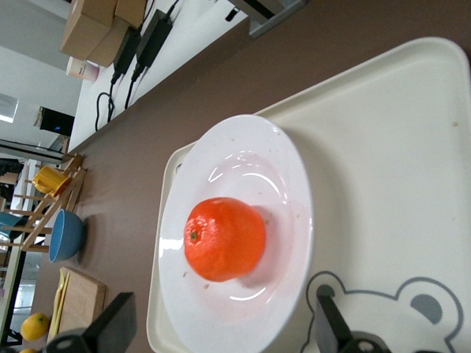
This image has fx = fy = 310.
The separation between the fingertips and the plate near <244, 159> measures 0.170 m.
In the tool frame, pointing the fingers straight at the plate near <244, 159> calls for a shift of 0.009 m to the right and 0.073 m up.
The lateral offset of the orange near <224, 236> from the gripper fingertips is 0.007 m to the left.
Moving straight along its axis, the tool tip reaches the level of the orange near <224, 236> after 0.078 m.
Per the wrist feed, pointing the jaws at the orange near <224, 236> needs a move up.
